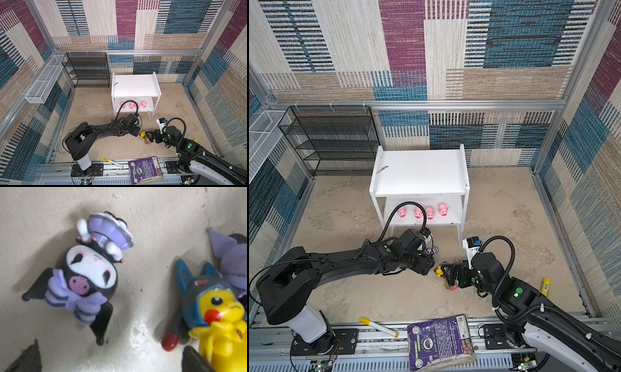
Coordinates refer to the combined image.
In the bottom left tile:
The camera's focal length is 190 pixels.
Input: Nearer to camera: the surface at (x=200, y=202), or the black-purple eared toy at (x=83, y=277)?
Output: black-purple eared toy at (x=83, y=277)
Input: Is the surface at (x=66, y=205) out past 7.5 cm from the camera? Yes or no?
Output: Yes.
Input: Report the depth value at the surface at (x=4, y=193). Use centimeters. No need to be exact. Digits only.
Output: 11
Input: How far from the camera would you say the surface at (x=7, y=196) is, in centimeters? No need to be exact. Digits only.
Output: 11
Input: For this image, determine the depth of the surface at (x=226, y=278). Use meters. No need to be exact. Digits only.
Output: 0.14
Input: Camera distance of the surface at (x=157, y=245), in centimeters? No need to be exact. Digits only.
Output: 14
